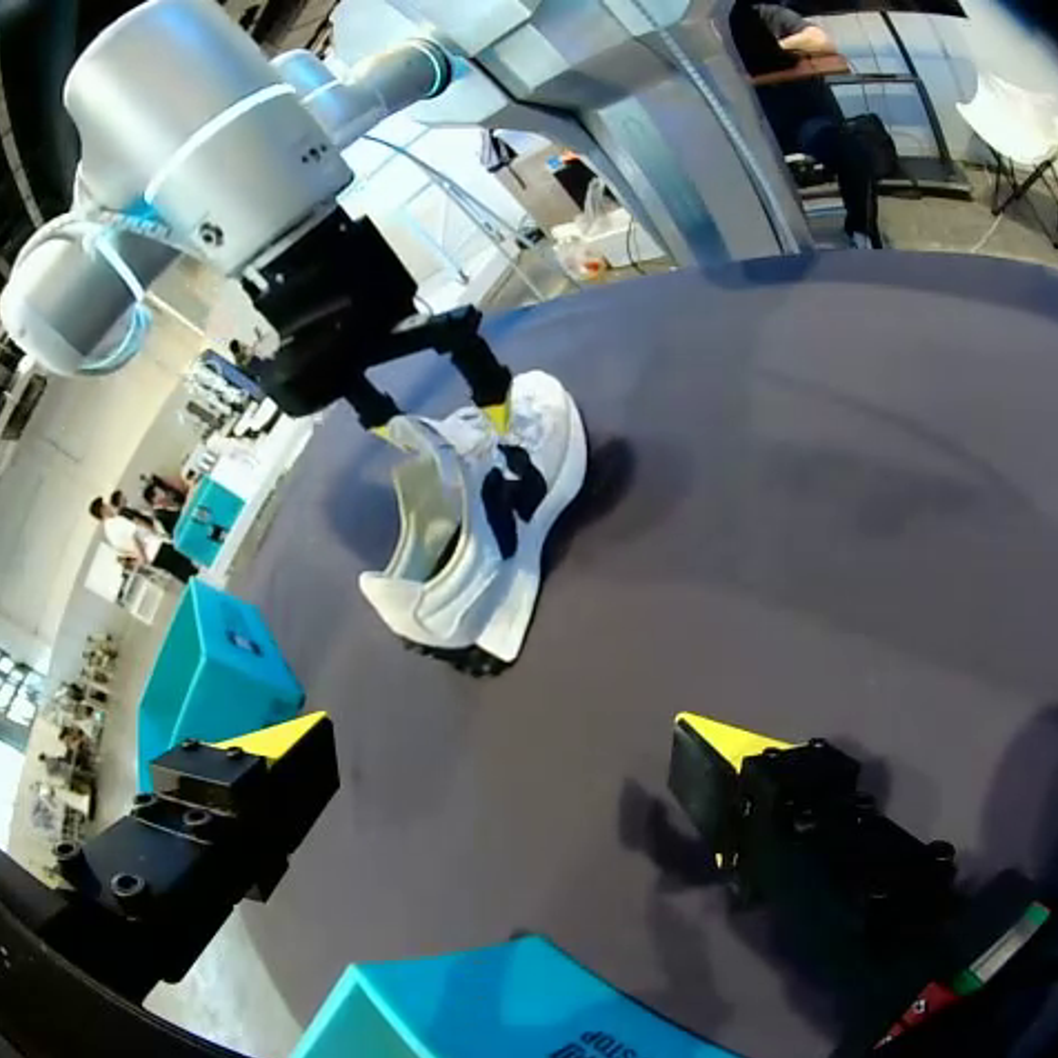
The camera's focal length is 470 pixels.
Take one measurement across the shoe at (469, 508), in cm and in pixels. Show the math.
Physical span: about 13.3 cm
Edges: (393, 480), (545, 536)
Span in pixels = sqrt((545 - 393)^2 + (536 - 480)^2) = 162 px
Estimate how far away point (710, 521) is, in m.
0.305
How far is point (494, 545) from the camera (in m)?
0.344
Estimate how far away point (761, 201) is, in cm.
56.6
